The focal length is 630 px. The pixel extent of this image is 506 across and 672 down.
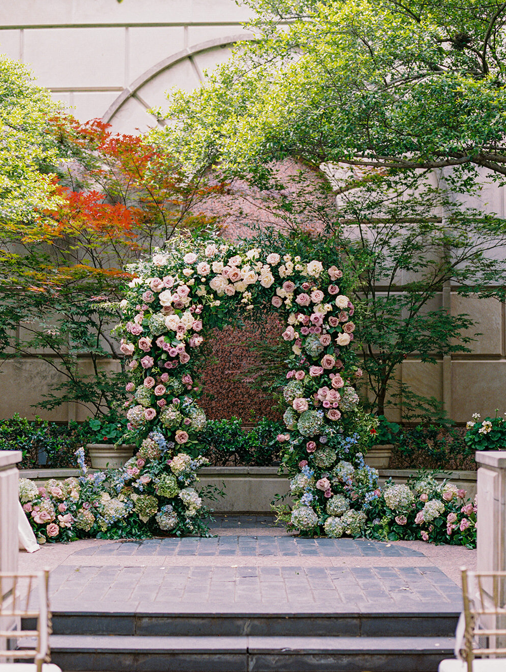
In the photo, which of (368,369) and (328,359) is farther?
(368,369)

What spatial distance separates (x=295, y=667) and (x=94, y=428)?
514cm

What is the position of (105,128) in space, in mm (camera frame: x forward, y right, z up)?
(10090, -2336, 3275)

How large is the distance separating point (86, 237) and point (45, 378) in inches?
107

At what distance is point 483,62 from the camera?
7.67 meters

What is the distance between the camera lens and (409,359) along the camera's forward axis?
1063cm

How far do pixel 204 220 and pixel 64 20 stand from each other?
197 inches

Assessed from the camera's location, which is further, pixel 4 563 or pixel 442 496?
pixel 442 496

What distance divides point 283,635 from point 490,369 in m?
7.58

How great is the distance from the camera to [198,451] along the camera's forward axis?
7387mm

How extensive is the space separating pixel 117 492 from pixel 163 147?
5.16m

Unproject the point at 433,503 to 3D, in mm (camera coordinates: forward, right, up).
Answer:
(6990, 2011, -1872)

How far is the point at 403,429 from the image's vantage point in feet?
33.9

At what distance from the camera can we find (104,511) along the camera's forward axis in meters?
7.04

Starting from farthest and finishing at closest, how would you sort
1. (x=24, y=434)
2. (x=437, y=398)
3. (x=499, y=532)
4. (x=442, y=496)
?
(x=437, y=398)
(x=24, y=434)
(x=442, y=496)
(x=499, y=532)

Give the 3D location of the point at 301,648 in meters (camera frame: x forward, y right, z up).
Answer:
(4.29, 0.33, -2.16)

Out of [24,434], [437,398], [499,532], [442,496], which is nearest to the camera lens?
[499,532]

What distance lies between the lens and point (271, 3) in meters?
9.03

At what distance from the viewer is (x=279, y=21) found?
30.7 feet

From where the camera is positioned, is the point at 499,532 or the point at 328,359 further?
the point at 328,359

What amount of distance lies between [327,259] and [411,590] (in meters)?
3.90

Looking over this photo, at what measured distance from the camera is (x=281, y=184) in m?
9.16

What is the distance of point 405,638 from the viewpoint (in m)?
4.48
